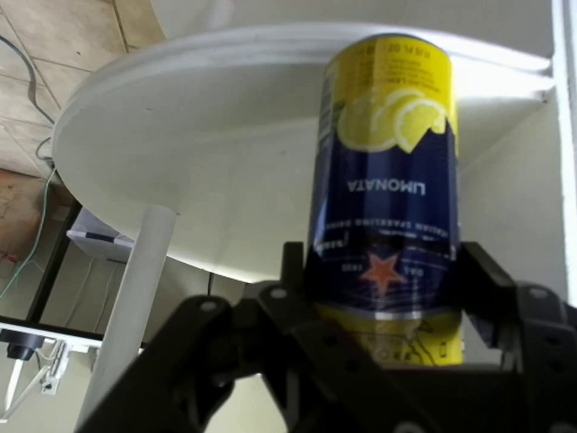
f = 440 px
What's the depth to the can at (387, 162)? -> The camera is 14.8 centimetres from the can at (387, 162).
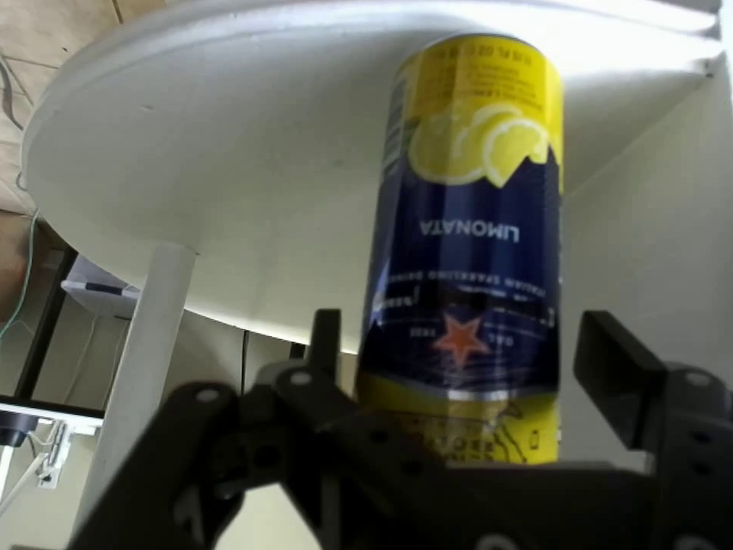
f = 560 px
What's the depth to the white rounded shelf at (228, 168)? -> The camera is 28.1 centimetres from the white rounded shelf at (228, 168).
